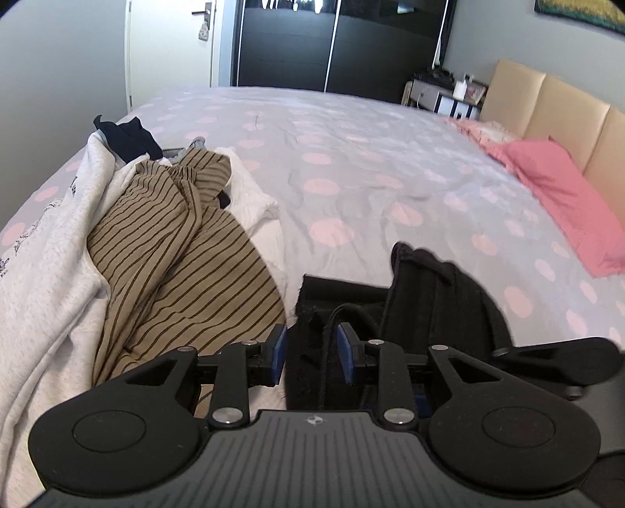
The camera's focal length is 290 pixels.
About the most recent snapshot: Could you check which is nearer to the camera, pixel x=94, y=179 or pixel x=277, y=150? Pixel x=94, y=179
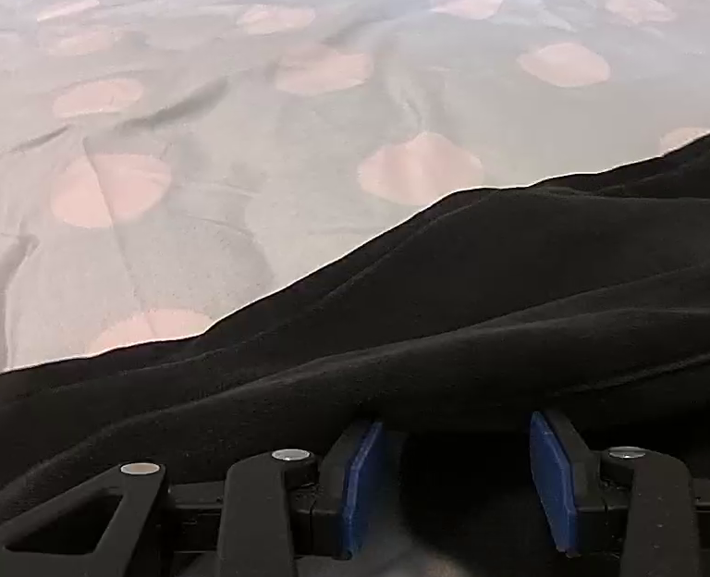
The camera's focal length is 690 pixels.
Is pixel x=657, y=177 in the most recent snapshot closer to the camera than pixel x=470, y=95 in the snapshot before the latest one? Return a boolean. True
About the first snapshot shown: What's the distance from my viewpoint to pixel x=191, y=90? 121.6 centimeters
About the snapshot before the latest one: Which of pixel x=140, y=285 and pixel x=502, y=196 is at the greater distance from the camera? Pixel x=502, y=196
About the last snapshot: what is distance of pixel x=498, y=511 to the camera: 19.7 centimeters
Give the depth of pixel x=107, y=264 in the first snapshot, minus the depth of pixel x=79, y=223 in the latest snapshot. -12.9 centimeters
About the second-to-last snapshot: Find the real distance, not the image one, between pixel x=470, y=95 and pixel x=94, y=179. 214.2 centimeters
